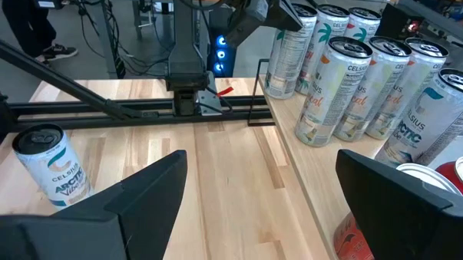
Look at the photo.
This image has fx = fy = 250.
1. Is it wrong to say the white can at <44, 153> isn't to the left of the Arctic Vibe can at <389, 60>?
[1] yes [2] no
1
2. So that the arms' paths don't cross, which object should the left-hand arm in the image handle, the Arctic Vibe can at <389, 60> or the white can at <44, 153>?
[1] the white can [2] the Arctic Vibe can
1
